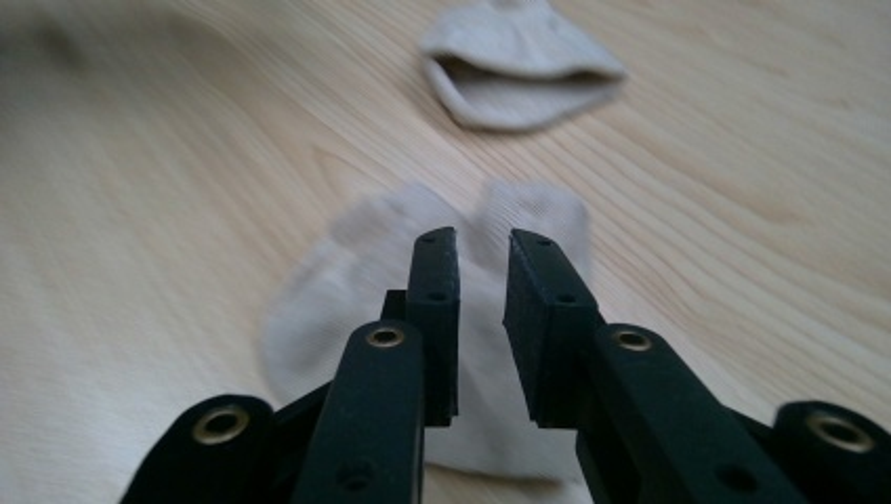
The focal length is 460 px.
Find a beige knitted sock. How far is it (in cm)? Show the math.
Pixel: (517, 70)
Edge pixels: (423, 65), (618, 65)
Apparent size = 618 - 423 = 195 px
Real size ≈ 8.7 cm
Depth = focal length · real size / apparent size = 460 · 8.7 / 195 = 20.5 cm
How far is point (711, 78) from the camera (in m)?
0.232
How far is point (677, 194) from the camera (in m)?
0.185
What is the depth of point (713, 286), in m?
0.162
